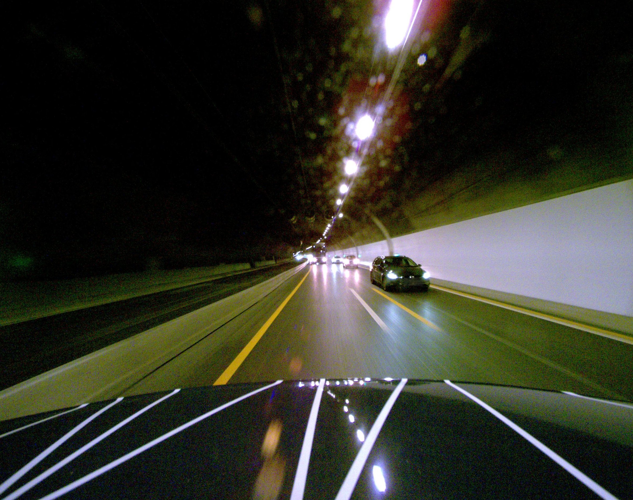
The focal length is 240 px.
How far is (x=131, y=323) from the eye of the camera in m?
6.66

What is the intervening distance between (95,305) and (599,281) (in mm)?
15645

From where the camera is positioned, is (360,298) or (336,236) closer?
(360,298)

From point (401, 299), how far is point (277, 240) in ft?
146

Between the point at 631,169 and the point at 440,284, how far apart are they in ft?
24.9

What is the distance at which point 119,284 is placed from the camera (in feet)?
38.7

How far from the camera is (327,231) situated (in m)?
59.5

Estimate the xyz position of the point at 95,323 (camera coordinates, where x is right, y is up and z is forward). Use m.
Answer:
(-6.06, -2.03, 6.78)

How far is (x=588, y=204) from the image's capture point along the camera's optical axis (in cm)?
596

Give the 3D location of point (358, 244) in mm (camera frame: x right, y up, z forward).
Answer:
(7476, 871, 42143)

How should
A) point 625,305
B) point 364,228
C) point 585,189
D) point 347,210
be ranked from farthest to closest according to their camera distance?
point 364,228, point 347,210, point 585,189, point 625,305

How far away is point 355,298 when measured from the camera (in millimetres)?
8984

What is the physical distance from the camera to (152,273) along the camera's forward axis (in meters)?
14.2

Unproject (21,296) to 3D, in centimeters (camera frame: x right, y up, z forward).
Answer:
(-951, -151, 809)

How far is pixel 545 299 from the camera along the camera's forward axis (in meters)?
7.05

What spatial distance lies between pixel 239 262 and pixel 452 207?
2379cm

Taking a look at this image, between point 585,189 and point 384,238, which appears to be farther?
point 384,238

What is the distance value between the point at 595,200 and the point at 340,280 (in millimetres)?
11568

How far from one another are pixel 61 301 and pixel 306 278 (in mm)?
12399

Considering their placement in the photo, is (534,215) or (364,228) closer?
(534,215)

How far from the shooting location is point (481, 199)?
945 centimetres

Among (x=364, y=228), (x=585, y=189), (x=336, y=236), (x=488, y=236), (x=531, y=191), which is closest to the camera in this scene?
(x=585, y=189)

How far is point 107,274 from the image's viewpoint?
37.3ft
